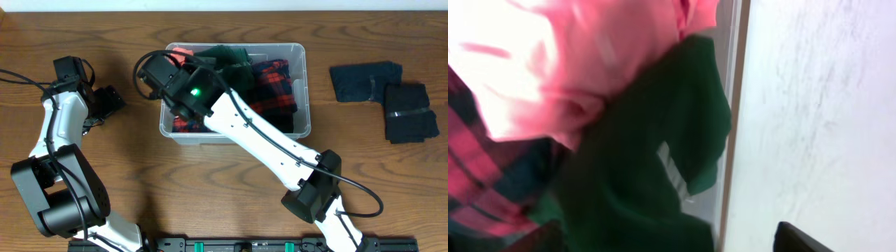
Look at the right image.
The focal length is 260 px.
- Quick one: in the hand's frame, is the pink cloth located at (x=574, y=66) up or down from the tool line, and how far?
Options: up 4.9 centimetres | down 4.9 centimetres
- up 4.9 centimetres
- How much more must the gripper move forward for its fingers to be level with the pink cloth located at (x=574, y=66)?
Options: 30.1 centimetres | 56.5 centimetres | 8.6 centimetres | 16.1 centimetres
- 8.6 centimetres
- Sideways distance, fingertips to the pink cloth located at (x=574, y=66)?
Options: right 5.5 centimetres | left 5.5 centimetres
- left 5.5 centimetres
